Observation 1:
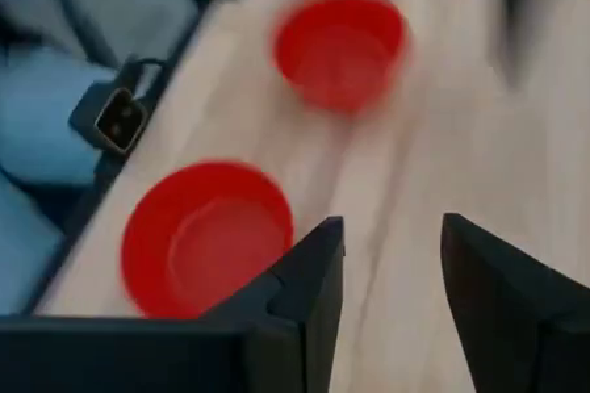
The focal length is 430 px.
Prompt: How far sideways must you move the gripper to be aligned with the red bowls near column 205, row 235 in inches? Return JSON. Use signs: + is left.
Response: {"left_in": 4.7}

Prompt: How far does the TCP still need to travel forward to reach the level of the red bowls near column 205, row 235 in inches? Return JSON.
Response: {"estimate_in": 7.5}

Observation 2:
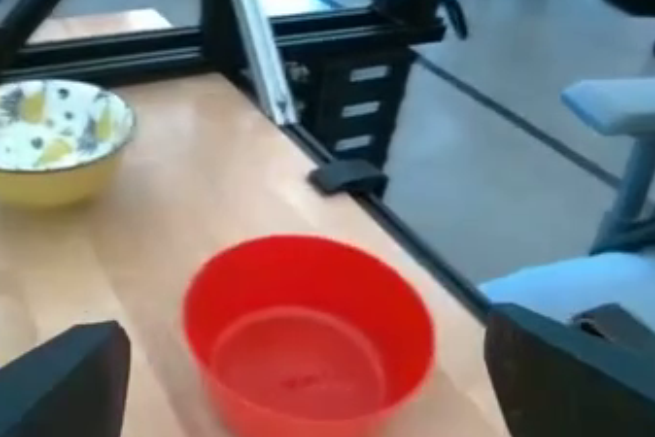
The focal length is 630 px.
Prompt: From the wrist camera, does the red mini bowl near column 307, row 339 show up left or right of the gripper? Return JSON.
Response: {"estimate": "right"}

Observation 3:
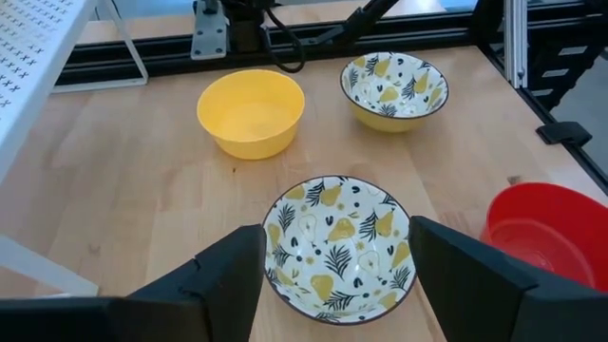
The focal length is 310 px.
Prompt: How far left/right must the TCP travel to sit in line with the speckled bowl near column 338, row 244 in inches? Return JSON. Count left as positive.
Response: {"left_in": -0.7}

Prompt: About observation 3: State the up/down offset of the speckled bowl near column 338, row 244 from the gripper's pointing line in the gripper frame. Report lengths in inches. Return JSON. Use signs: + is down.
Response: {"down_in": 3.9}

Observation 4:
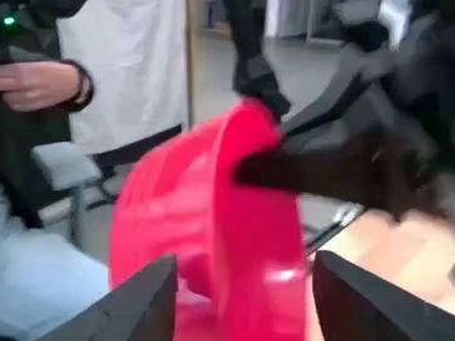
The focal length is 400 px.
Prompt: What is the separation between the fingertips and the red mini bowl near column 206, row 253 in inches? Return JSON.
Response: {"estimate_in": 0.6}

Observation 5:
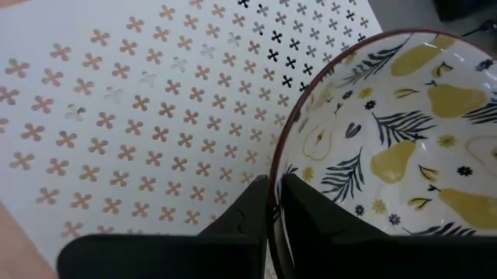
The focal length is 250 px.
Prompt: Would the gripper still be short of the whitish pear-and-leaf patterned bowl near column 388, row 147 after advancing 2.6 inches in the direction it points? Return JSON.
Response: {"estimate": false}

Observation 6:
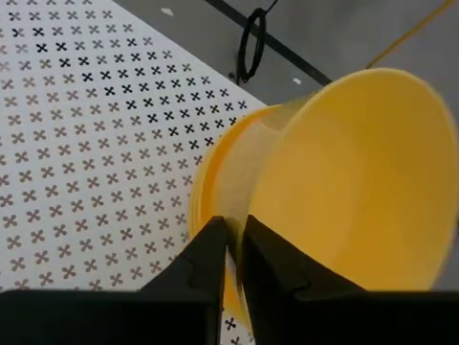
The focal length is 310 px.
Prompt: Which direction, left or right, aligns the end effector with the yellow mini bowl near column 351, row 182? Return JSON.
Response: {"estimate": "right"}

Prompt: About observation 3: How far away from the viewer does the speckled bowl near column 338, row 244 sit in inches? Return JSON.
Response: {"estimate_in": 11.0}

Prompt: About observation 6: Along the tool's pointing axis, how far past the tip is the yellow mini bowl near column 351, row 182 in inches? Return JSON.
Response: {"estimate_in": 2.1}

